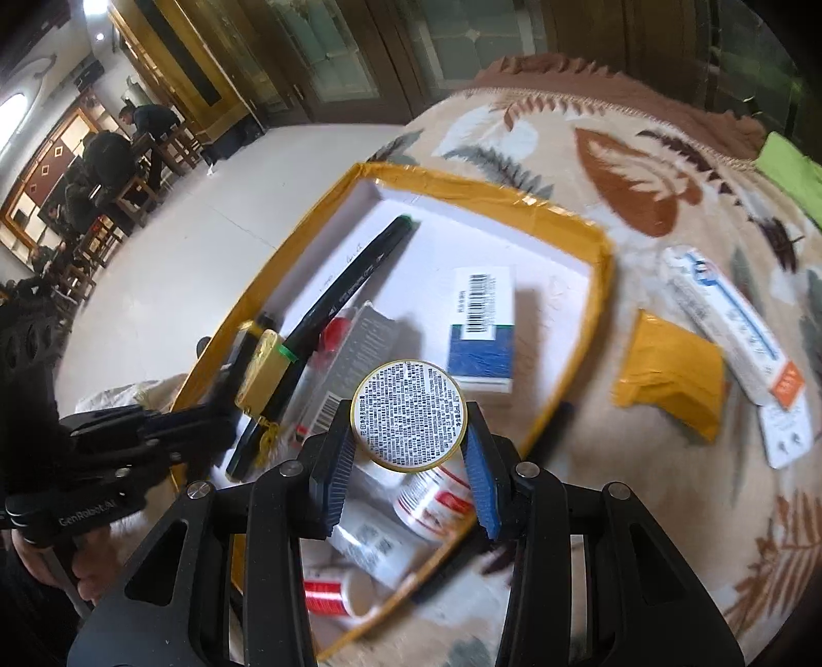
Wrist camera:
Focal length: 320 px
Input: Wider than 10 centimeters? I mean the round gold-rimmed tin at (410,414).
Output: No
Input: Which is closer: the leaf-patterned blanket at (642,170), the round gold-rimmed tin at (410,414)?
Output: The round gold-rimmed tin
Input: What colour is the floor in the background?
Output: The floor is white or pale grey.
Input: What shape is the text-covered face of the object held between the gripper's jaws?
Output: Round
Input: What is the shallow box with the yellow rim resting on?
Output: A leaf-patterned cloth
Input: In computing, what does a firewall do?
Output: It monitors network traffic and blocks what its security rules don't allow.
